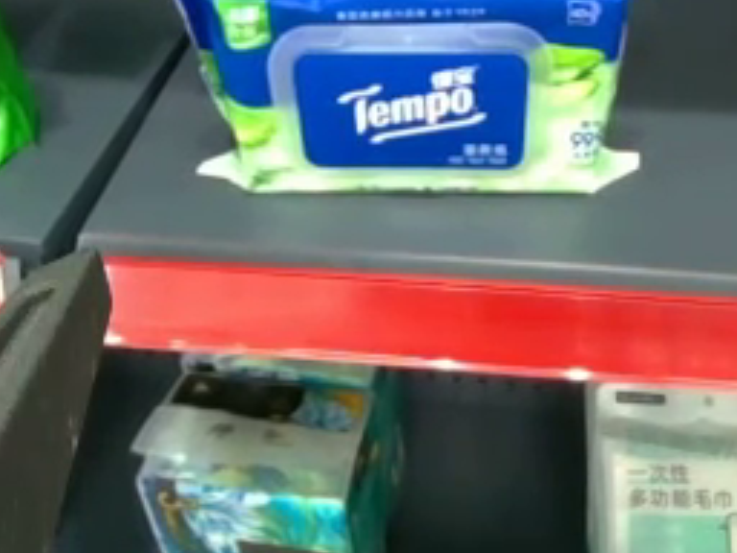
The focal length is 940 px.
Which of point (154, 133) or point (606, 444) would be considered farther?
point (606, 444)

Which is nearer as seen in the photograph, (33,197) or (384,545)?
(33,197)

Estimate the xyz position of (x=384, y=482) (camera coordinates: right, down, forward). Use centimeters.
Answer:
(1.2, 15.2, 68.5)

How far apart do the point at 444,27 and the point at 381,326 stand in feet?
0.40

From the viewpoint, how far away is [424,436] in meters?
0.80

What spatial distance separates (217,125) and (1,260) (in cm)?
12.9

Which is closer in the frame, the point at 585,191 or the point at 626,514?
the point at 585,191

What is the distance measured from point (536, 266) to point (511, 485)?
16.68 inches

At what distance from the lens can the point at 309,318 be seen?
1.306ft

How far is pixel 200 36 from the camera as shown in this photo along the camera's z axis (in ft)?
1.29

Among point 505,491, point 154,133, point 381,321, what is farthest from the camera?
point 505,491

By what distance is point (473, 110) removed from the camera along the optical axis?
39.1cm

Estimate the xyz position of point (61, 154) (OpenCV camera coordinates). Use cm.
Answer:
(-14.6, -5.8, 46.1)

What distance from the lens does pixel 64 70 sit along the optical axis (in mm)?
529

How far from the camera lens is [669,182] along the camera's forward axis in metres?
0.43

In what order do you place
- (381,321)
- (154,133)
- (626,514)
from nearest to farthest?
(381,321) < (154,133) < (626,514)

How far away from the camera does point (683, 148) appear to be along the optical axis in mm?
453

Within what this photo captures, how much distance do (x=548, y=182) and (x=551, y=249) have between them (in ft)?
0.13

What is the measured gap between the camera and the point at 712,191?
42.5 cm

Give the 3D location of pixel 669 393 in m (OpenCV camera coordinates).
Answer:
(0.225, 0.088, 0.692)

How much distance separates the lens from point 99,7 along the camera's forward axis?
59.3 centimetres

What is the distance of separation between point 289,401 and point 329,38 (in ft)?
0.97

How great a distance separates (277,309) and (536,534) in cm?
42.3
